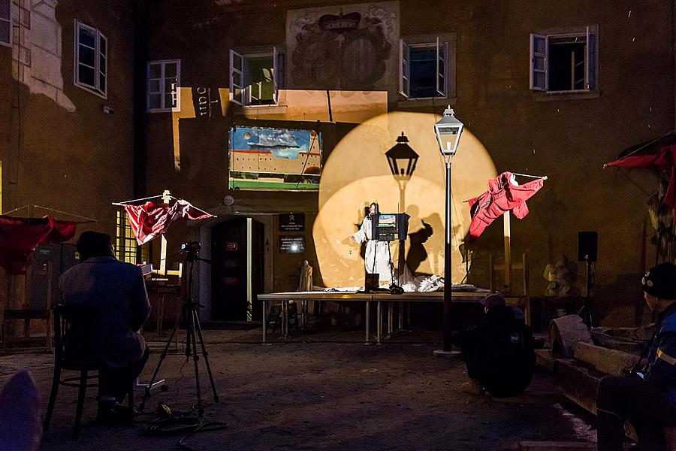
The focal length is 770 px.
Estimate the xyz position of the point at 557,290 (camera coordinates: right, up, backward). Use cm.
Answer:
(354, -105, -1249)

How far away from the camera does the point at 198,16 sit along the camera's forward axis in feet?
49.0

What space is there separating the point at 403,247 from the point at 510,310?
286 inches

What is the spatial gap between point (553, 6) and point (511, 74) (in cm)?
133

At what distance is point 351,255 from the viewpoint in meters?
13.9

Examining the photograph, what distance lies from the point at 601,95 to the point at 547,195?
1.87m

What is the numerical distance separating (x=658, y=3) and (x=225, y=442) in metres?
10.9

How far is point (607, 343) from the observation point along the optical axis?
20.1ft

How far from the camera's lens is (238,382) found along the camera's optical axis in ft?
24.7

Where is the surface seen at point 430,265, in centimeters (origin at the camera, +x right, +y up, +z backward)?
(160, -70, -1346)

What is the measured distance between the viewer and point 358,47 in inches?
554

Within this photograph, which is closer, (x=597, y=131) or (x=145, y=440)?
(x=145, y=440)

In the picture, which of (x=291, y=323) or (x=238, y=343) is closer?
(x=238, y=343)

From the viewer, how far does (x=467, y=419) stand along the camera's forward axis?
5762mm

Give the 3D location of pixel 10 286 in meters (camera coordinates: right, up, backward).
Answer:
(-4.83, -0.89, -11.40)

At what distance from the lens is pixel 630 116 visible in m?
12.7

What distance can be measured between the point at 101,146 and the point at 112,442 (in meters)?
9.80

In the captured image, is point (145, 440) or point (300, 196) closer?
point (145, 440)

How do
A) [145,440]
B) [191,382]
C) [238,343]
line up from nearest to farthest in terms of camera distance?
[145,440]
[191,382]
[238,343]

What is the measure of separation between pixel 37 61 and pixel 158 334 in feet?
15.5

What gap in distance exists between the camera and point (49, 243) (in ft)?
39.5

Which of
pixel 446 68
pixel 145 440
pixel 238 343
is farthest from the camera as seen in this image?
pixel 446 68

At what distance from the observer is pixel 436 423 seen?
5.65 m
